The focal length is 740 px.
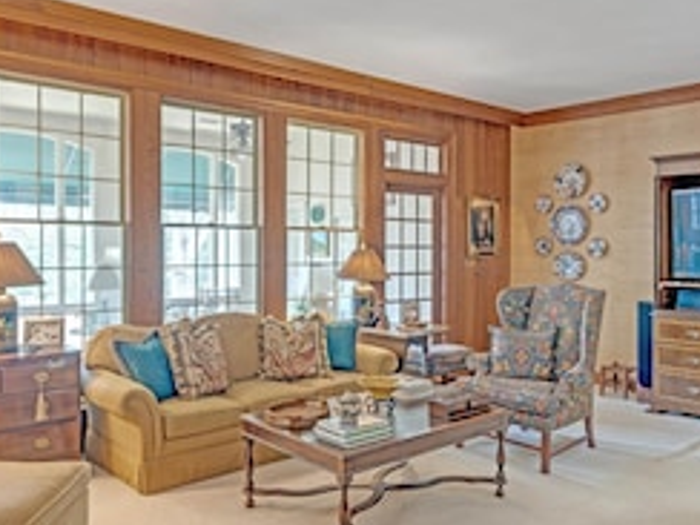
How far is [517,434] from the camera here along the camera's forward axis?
526 cm

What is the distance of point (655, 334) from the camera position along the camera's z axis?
6.07 m

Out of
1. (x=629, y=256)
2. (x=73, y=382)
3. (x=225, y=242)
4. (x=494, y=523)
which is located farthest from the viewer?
(x=629, y=256)

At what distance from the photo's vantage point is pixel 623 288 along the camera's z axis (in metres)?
6.96

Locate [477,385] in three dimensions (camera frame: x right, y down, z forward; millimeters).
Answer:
(844, 801, 4868)

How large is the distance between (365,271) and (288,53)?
5.86 feet

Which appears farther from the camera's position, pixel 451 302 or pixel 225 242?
pixel 451 302

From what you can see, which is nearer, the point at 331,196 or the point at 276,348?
the point at 276,348

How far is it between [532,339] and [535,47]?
206cm

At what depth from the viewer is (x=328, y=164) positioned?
21.2 feet

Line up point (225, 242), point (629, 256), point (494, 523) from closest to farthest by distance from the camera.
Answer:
point (494, 523), point (225, 242), point (629, 256)

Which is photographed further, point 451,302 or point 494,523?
point 451,302

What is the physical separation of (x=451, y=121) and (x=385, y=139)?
0.87 metres

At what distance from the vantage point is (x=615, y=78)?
6.15 meters

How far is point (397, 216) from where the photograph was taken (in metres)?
7.11

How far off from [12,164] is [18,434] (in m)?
1.67

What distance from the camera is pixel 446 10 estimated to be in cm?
441

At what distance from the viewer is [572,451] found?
4.91 meters

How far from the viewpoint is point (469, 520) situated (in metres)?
3.68

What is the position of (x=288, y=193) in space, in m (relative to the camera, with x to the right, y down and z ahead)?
(-0.49, -0.57, 6.09)

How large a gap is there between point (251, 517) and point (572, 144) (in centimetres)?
516

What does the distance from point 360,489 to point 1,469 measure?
182 cm

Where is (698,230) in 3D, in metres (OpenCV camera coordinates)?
(2.90, -0.27, 6.09)
